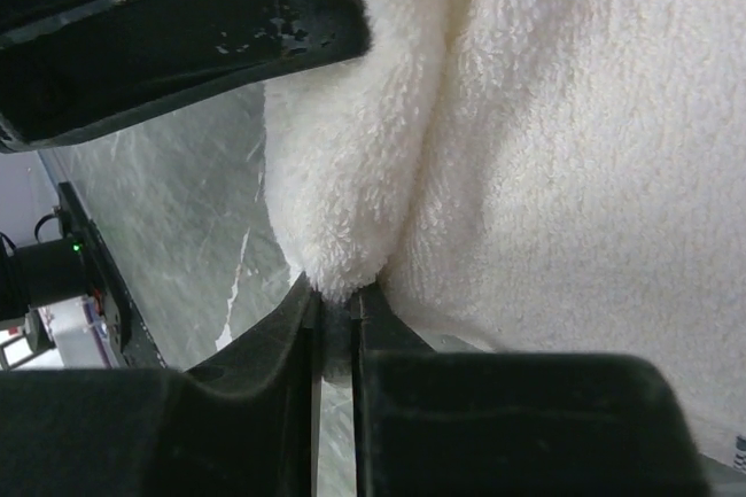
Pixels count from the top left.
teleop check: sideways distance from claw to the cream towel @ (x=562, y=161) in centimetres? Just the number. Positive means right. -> 5.1
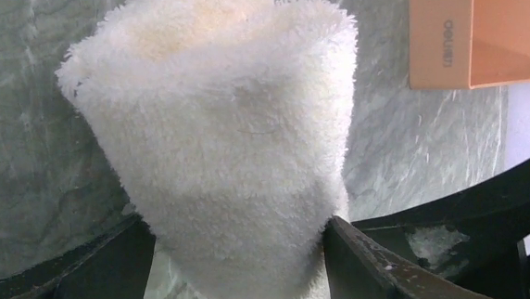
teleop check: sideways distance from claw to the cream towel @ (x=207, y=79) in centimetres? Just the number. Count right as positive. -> -0.6
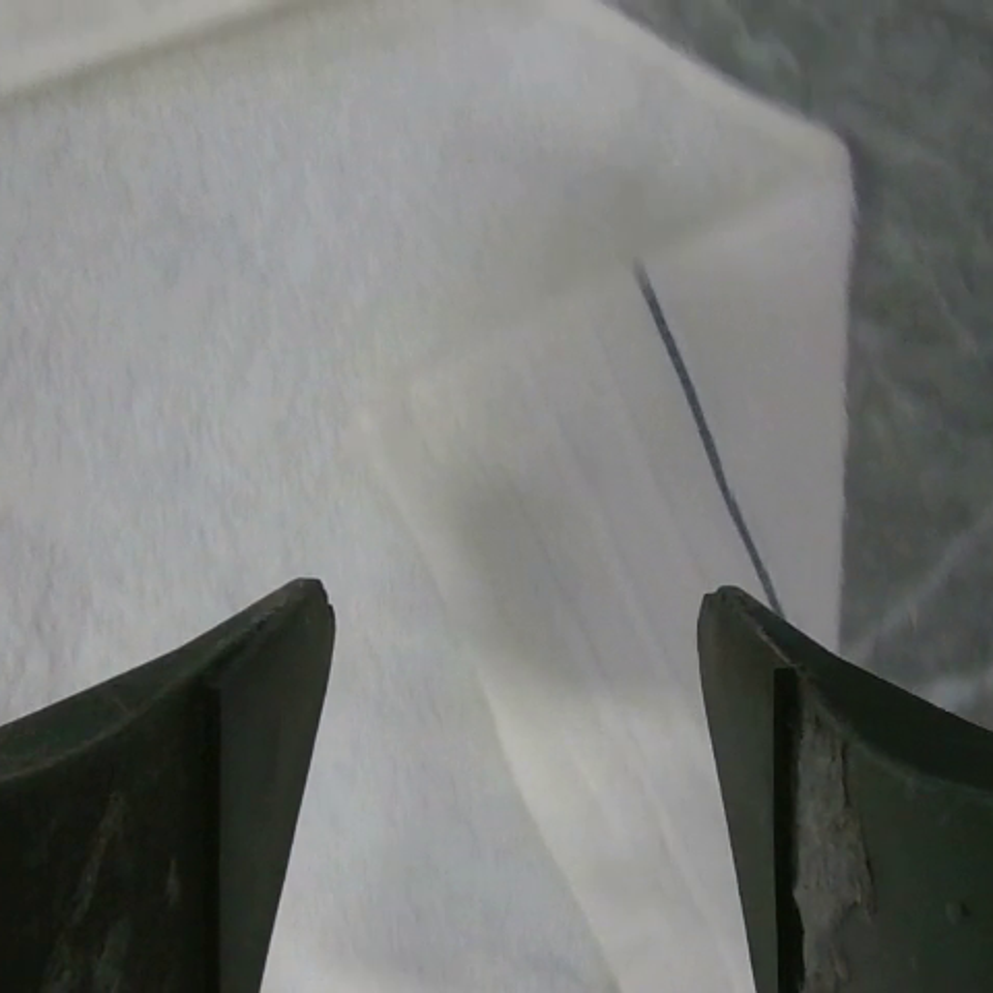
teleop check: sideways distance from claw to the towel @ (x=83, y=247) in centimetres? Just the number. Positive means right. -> -9.0
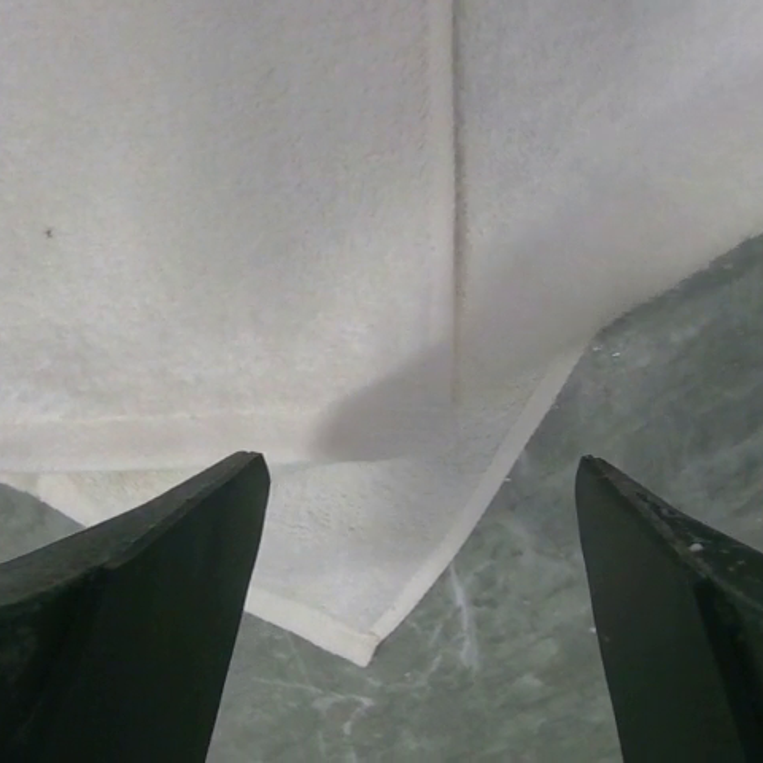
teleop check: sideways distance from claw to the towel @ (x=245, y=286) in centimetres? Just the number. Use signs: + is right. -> -4.9
